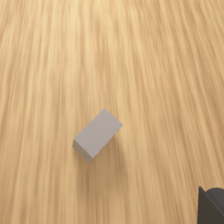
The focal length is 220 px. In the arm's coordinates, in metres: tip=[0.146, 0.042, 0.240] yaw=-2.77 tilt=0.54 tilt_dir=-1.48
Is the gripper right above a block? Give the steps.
Block: at (96, 135)
Where the gripper would land: (69, 198)
Offset right in the image: about 0.020 m
Offset up in the image: about 0.058 m
Image right, in the arm's axes = (cos(yaw), sin(yaw)) = (cos(-2.77), sin(-2.77)) = (-0.932, -0.363)
Image up, in the arm's axes = (-sin(yaw), cos(yaw)) = (0.363, -0.932)
Move = offset right * image right + offset up * image up = 0.020 * (-0.932, -0.363) + 0.058 * (0.363, -0.932) = (0.002, -0.061) m
Target = tip + move = (0.146, 0.042) + (0.002, -0.061) = (0.148, -0.019) m
Distance to move = sqrt(0.002^2 + (-0.061)^2) = 0.061 m
Lined up (within 0.02 m)? 0.061 >= 0.02, so no
